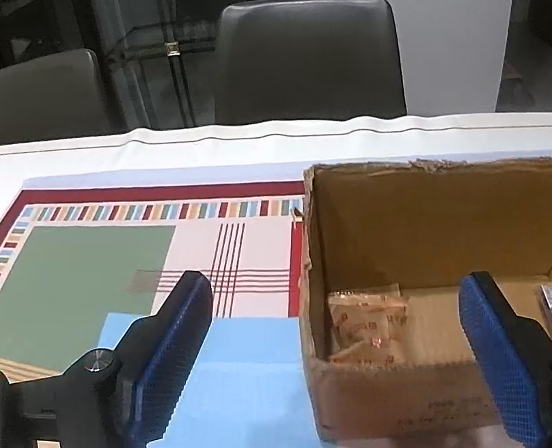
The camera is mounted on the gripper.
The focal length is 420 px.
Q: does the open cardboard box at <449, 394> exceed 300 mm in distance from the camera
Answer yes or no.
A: no
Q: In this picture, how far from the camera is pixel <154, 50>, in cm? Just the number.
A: 145.0
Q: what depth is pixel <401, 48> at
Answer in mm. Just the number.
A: 1234
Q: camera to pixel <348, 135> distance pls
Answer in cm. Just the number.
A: 58.2
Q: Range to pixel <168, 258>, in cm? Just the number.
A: 45.1
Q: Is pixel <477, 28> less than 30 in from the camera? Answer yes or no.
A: no
